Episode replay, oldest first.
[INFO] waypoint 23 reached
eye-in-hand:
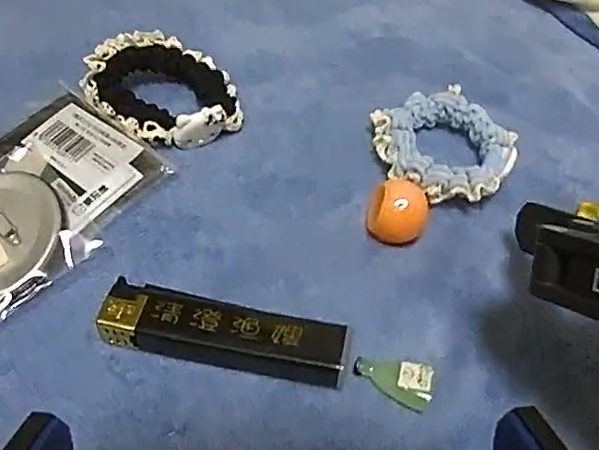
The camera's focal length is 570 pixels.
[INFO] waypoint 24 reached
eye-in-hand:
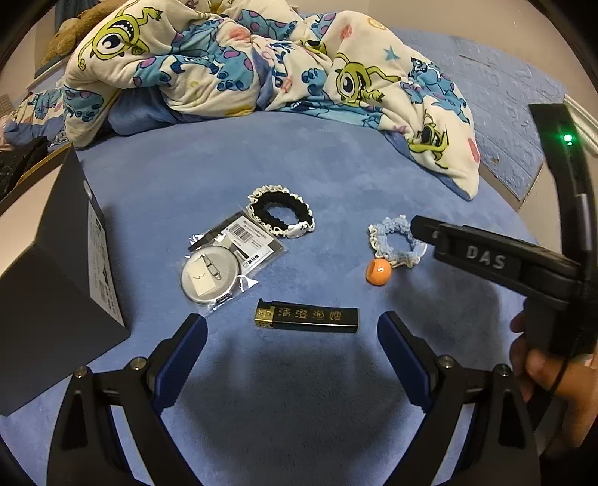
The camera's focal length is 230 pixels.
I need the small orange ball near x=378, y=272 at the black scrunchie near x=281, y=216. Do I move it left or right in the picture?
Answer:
Left
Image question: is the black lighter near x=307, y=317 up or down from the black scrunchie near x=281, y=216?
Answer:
Down
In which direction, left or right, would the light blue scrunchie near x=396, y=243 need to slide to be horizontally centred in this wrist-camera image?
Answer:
Left
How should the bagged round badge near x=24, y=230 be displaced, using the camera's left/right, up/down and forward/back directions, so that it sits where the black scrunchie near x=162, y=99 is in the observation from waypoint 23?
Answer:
3.7cm to the right, 6.3cm up and 6.3cm forward
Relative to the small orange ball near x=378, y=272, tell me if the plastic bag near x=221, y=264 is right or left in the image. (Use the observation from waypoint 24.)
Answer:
Left
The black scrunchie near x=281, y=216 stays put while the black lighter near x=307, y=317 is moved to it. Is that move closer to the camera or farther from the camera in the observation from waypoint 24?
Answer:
Farther
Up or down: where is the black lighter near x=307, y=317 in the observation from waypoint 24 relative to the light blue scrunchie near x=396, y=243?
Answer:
Down
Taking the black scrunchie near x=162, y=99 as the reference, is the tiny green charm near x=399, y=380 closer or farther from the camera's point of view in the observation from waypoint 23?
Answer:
Closer
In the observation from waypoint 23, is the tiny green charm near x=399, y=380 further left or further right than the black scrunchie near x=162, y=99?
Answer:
Right
